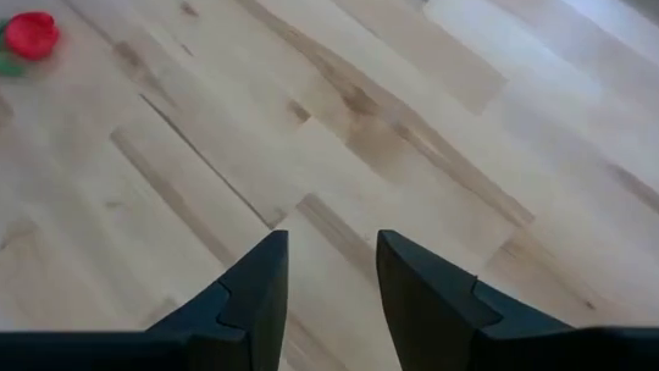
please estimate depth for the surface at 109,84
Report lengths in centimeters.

Maybe 33 cm.

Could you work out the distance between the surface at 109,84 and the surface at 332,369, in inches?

I get 12 in.

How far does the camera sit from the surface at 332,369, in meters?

Its depth is about 0.28 m.

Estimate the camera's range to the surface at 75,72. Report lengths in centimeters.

It's 33 cm away.

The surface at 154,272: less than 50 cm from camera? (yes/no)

yes

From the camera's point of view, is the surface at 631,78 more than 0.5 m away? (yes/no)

no

